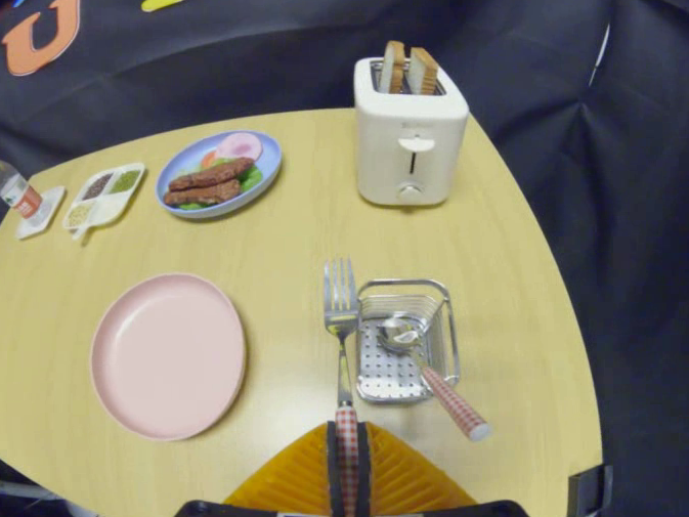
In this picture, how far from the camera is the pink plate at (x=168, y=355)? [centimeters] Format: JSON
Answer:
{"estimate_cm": 32.1}
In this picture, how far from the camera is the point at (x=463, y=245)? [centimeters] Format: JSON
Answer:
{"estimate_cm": 40.9}
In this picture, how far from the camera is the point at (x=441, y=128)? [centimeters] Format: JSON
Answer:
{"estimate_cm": 31.5}
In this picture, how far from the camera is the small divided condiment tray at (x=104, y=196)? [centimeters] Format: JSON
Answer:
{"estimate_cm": 47.5}
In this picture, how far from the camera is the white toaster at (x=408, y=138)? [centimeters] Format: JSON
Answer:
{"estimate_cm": 32.8}
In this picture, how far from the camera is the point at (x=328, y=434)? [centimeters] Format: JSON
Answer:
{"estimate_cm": 11.8}
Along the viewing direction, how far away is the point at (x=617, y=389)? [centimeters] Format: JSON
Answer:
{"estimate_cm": 63.2}
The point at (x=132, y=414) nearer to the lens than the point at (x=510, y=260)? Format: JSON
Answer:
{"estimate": true}
